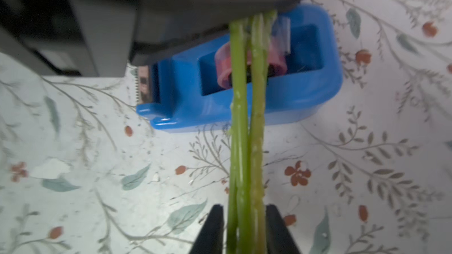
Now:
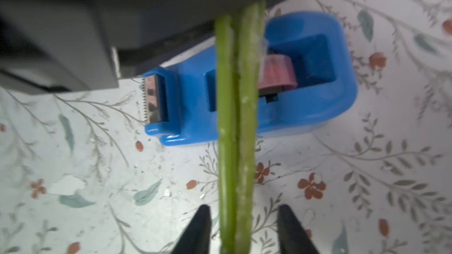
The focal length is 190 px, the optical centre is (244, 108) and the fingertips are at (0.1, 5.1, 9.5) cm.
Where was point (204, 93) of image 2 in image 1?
[197, 78]
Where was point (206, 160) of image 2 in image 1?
[196, 147]
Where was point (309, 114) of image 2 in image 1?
[297, 100]
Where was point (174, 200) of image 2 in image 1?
[163, 185]
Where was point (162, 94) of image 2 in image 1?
[155, 78]
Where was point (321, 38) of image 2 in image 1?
[312, 29]
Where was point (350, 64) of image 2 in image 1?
[338, 57]
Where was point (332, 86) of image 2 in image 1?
[320, 74]
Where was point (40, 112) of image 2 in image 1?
[24, 94]
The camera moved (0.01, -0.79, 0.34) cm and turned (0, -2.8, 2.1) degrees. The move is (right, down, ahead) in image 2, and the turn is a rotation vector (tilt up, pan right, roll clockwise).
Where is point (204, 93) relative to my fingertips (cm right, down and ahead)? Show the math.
Same point in image 1: (197, 78)
Lens distortion: small
Corrected for the turn = (197, 78) rotated by (0, 2.8, -2.1) degrees = (206, 80)
Shift in y = 80 - 93 = -13 px
Pixels from centre = 80 - 108 = -28 px
Depth = (focal length * move down - pixels from centre * move ahead) / shift = (190 * (-0.79) - (-28) * 0.34) / (-13) = (-150.1 - (-9.52)) / (-13) = -140.58 / (-13) = 10.8 cm
Right of the camera = (x - centre x) * depth / focal length = (204 - 244) * 10.8 / 190 = -2.3 cm
Down from the camera = (y - centre y) * depth / focal length = (93 - 108) * 10.8 / 190 = -0.9 cm
Offset = (right, down, depth) - fingertips = (-2.3, -0.9, 10.8) - (0.1, 5.1, 9.5) = (-2.4, -6.0, 1.3) cm
If I closed now, would that point be between the fingertips? no
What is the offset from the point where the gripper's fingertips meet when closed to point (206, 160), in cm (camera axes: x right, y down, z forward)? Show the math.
Same point in image 1: (196, 147)
Lens distortion: small
Corrected for the turn = (196, 147) rotated by (0, 2.8, -2.1) degrees = (207, 148)
Shift in y = 148 - 160 = -12 px
Pixels from centre = 148 - 108 = 40 px
Depth = (focal length * move down - pixels from centre * move ahead) / shift = (190 * (-0.79) - 40 * 0.34) / (-12) = (-150.1 - 13.6) / (-12) = -163.7 / (-12) = 13.6 cm
Right of the camera ≈ -2.7 cm
Down from the camera ≈ 3.5 cm
Offset = (right, down, depth) - fingertips = (-2.7, 3.5, 13.6) - (0.1, 5.1, 9.5) = (-2.8, -1.6, 4.1) cm
If I closed now, would that point be between the fingertips? no
